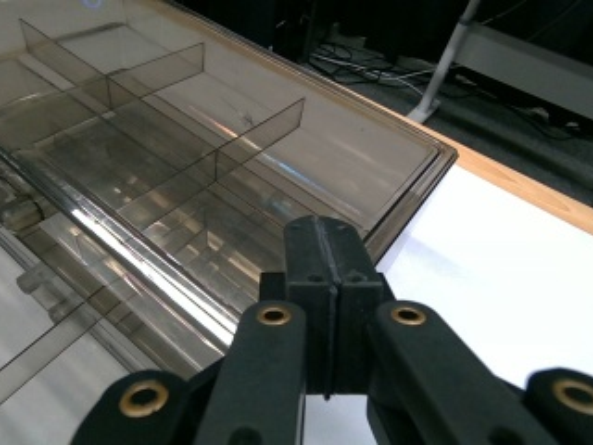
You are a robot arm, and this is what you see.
Checking: how far is the hinge located at column 2, row 197 from my camera right now?
A) 25.3 cm B) 13.4 cm C) 3.8 cm D) 7.1 cm
B
Could you tell me how far apart the hinge located at column 2, row 197 and pixel column 290, row 321 really are?
A) 17.4 cm B) 12.3 cm C) 8.7 cm D) 6.1 cm
B
I'd like the distance from the camera to pixel column 290, row 321.
A) 6.8 cm B) 14.3 cm
A
Which one is closer to the lens, pixel column 517, row 62 or pixel column 41, row 360, in this image?
A) pixel column 41, row 360 B) pixel column 517, row 62
A
How far away from the viewer does pixel column 514, row 99 sit?
A) 306.2 cm B) 805.9 cm C) 188.8 cm D) 496.8 cm
C
